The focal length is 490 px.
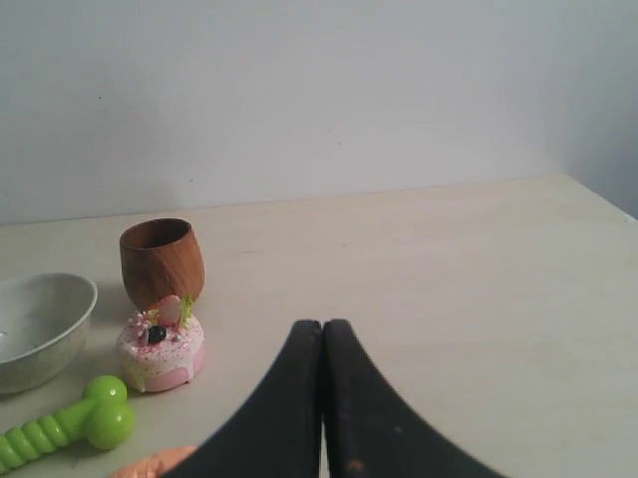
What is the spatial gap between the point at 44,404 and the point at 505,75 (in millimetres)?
635

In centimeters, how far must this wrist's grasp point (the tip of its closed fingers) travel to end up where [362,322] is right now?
34.5

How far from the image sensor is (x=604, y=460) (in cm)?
31.9

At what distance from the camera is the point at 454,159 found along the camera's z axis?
71.1 cm

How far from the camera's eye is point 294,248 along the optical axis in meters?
0.59

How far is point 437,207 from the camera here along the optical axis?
668 millimetres

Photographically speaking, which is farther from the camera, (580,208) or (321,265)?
(580,208)

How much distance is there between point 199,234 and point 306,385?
1.871 ft

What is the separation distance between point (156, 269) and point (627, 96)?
0.67 meters

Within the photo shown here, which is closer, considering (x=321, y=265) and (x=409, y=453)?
(x=409, y=453)

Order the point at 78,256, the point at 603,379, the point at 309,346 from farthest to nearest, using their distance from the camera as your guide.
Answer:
the point at 78,256 > the point at 603,379 > the point at 309,346

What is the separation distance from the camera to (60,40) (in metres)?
0.59

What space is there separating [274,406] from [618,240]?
599 millimetres

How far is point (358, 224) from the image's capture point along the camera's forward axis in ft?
2.08

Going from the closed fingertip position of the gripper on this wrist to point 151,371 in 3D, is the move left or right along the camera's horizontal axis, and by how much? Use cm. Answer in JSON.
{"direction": "left", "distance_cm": 12.8}

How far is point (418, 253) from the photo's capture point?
0.56m

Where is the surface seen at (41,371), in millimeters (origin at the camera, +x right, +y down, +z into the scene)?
(-214, 118, 384)

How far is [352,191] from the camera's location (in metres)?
0.72

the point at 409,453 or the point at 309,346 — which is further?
the point at 309,346

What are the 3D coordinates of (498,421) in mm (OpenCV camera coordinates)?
(128, 143, 350)

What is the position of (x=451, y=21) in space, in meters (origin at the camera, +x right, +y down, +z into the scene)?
(0.167, -0.249, 0.620)

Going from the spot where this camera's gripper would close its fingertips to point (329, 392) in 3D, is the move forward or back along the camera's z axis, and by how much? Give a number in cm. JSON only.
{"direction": "back", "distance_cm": 2.8}

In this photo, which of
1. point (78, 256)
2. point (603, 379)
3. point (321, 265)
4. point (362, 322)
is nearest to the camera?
point (603, 379)

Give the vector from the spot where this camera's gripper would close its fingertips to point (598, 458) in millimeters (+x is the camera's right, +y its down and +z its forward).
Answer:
(181, 121, 201)

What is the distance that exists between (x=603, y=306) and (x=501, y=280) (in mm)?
91

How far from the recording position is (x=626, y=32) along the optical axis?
2.126ft

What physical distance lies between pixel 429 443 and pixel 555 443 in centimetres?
32.4
